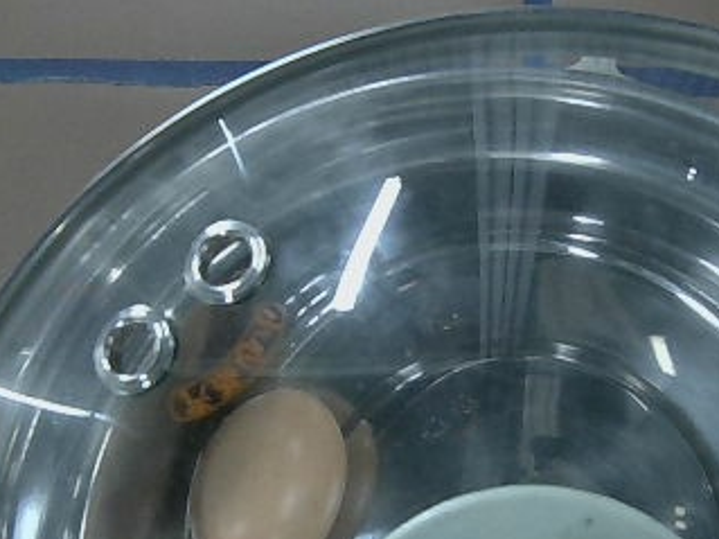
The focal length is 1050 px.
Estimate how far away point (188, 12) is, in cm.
38.9
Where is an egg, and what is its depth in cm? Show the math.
Pixel: (267, 492)
Edge pixels: (204, 456), (335, 521)
Size in the image = sqrt((335 - 204)**2 + (521 - 456)**2) = 146 px
Physical size ~ 4.1 cm
Distance = focal length * physical size / size in the image = 1050 * 4.1 / 146 = 29.5 cm
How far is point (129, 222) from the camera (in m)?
0.215
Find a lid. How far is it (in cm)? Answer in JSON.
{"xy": [517, 219], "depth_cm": 24.9}
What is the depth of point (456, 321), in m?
0.282
